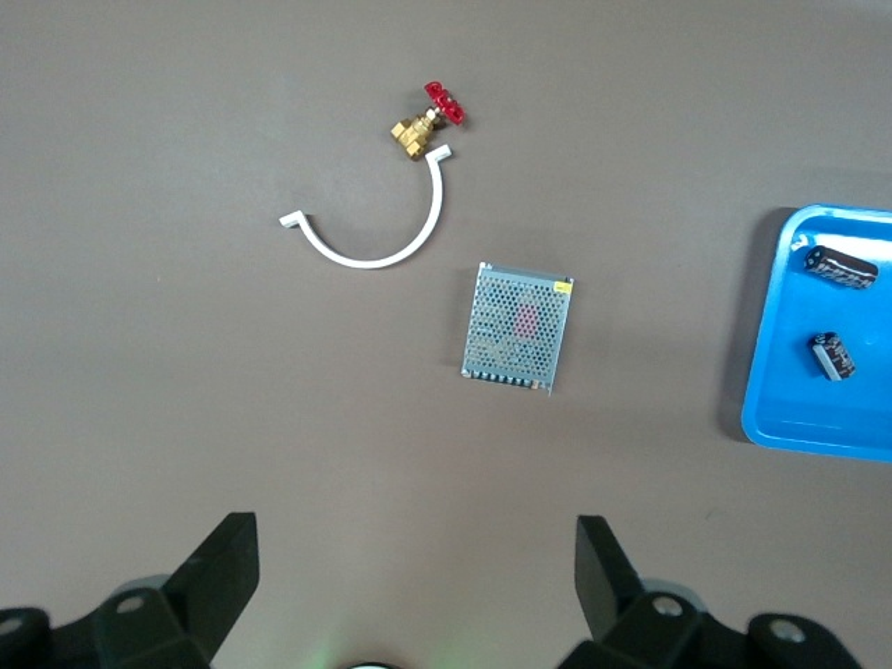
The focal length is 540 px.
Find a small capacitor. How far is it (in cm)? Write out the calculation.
Pixel: (828, 349)
Opposite edges: (820, 334), (844, 378)
Span in the image = √((844 − 820)² + (378 − 334)²) = 50 px
Physical span ≈ 5.5 cm
Distance from the camera = focal length × physical span ÷ span in the image = 540 × 5.5 ÷ 50 = 59.4 cm
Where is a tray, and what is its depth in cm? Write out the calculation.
Pixel: (803, 411)
Opposite edges: (816, 205), (816, 453)
Span in the image = 453 − 205 = 248 px
Physical span ≈ 26.7 cm
Distance from the camera = focal length × physical span ÷ span in the image = 540 × 26.7 ÷ 248 = 58.1 cm
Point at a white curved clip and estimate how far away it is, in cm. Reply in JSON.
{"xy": [296, 219], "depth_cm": 58.2}
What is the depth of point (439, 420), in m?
0.64
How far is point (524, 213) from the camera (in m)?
0.59
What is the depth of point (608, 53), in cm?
56.1
